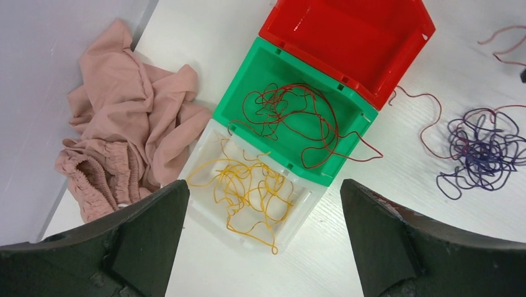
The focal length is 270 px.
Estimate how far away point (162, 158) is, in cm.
39.1
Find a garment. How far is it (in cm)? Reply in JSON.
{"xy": [138, 120], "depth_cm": 42.3}
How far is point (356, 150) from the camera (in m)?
0.39
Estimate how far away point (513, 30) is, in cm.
33.1
